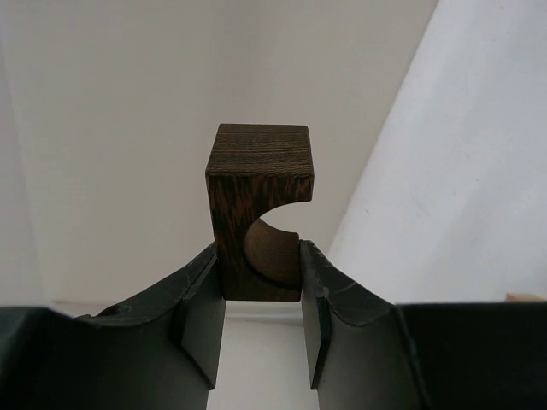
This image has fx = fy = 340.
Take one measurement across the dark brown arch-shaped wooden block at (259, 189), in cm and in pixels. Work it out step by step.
Actual size ≈ 6.4 cm
Opposite edges: (259, 125), (259, 300)
Size in the image = 300 - 125 = 175 px
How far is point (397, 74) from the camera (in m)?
0.519
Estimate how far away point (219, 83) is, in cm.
48.3
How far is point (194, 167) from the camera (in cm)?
55.1
